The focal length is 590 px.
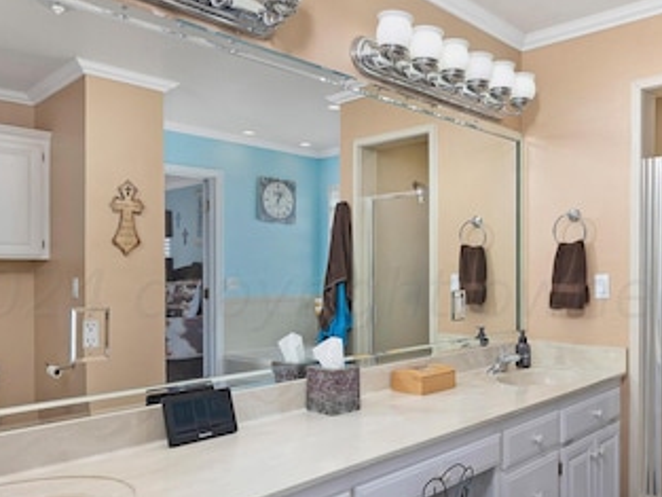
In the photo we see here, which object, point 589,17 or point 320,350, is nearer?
point 320,350

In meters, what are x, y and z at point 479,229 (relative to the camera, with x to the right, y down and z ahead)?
(0.74, -0.09, 2.85)

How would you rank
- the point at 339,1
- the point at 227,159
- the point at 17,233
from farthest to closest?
the point at 339,1 > the point at 227,159 > the point at 17,233

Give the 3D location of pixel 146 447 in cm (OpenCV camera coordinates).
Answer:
(-47, 53, 161)

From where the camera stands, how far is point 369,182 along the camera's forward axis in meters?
2.34

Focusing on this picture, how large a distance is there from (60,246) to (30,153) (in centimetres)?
22

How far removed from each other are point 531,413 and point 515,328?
101cm

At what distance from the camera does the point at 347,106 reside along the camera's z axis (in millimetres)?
2254

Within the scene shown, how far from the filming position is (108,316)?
1.64 m

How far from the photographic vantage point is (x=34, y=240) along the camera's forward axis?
1.50m

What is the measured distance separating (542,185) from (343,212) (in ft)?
4.25

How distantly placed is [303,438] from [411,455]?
1.00 ft

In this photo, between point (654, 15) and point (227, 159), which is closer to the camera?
point (227, 159)

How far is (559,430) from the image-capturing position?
2.13m

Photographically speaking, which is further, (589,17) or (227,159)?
(589,17)

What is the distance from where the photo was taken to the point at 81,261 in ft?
5.21

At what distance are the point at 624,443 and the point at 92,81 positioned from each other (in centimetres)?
257

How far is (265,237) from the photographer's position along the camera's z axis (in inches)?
79.2

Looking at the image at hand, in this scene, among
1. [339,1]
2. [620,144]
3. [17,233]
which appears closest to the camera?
[17,233]

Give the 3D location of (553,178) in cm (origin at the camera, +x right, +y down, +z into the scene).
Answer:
(115, -35, 294)

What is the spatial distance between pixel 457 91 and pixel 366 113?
1.65 ft

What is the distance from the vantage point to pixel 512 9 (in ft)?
9.11

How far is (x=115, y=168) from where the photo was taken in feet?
5.45
